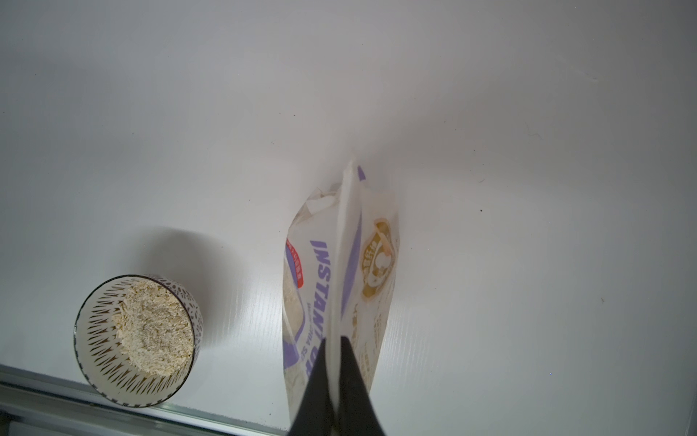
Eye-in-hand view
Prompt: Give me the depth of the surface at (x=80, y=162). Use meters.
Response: 0.280 meters.

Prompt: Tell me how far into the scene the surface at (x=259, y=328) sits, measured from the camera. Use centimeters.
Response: 27.5 centimeters.

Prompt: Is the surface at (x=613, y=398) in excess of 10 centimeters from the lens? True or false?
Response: True.

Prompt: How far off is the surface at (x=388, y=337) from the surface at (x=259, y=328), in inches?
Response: 5.7 inches.

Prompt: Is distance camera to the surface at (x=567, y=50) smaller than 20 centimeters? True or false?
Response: False.

